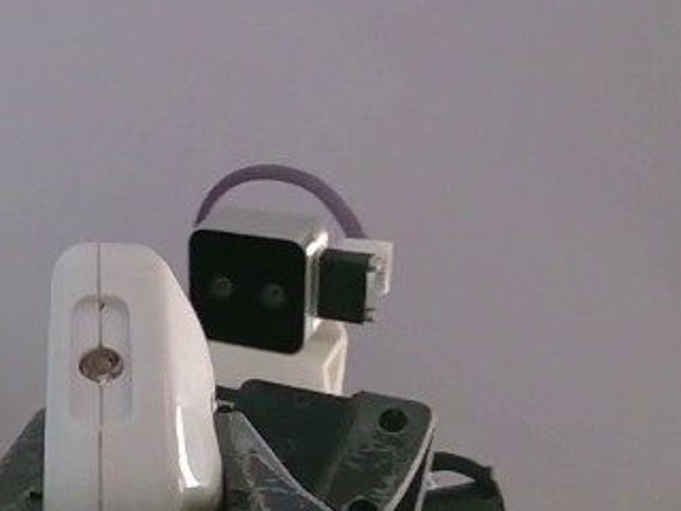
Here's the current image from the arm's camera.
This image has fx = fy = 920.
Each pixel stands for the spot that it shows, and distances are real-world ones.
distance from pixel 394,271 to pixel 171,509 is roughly 724 mm
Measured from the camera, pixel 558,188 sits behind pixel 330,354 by 530 mm.
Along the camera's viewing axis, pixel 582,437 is 854 mm out.
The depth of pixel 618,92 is 835 mm.
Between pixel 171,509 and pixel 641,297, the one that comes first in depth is pixel 171,509.
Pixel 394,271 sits 818 mm from the camera.
